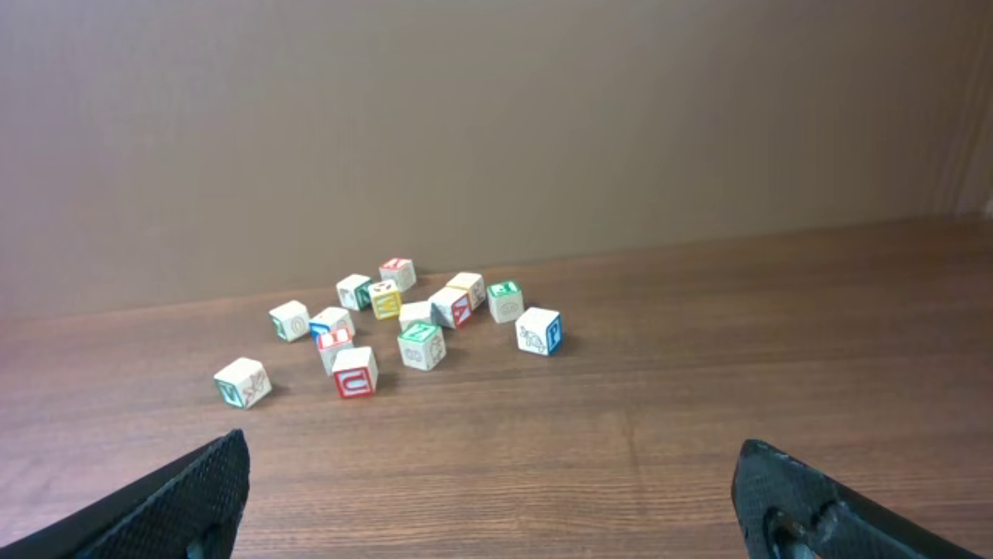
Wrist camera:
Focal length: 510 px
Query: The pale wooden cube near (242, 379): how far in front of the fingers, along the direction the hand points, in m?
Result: 0.284
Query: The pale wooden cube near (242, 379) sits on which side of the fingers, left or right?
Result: left
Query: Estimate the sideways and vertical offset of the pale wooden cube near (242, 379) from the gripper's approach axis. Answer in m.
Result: 0.217 left and 0.189 down
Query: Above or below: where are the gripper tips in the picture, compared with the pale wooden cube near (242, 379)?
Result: below
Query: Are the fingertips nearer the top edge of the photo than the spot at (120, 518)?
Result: yes
